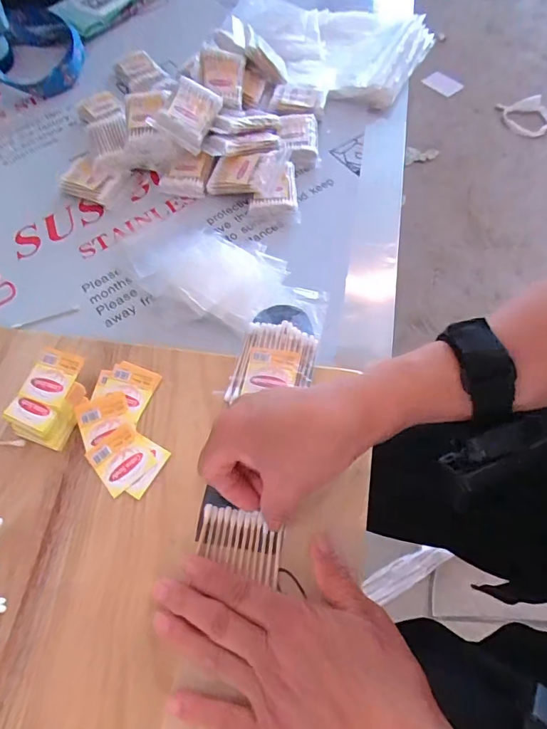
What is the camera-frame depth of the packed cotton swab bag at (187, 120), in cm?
52.9
